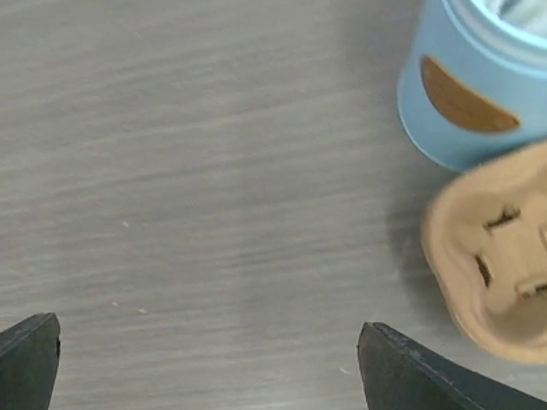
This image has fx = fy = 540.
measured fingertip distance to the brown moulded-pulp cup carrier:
25.0 centimetres
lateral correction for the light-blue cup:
12.5 centimetres right
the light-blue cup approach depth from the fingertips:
13.7 centimetres
